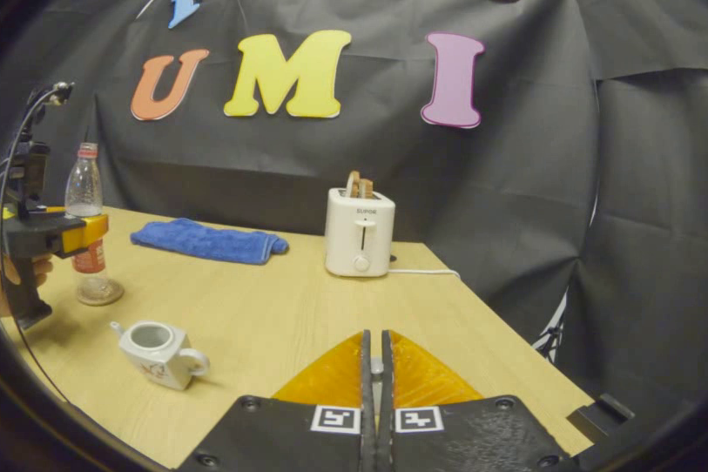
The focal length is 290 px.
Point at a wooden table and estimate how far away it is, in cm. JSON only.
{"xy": [273, 315], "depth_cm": 36.1}
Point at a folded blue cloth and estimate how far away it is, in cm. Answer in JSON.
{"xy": [207, 240], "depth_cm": 56.4}
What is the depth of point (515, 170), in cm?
65.3
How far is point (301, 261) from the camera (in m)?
0.59
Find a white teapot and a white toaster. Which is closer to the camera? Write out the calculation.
White teapot: pixel (154, 350), depth ≈ 15.8 cm
White toaster: pixel (360, 240), depth ≈ 52.0 cm
Compare the depths: 15.8 < 52.0
Closer: white teapot
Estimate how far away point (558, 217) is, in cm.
63.0
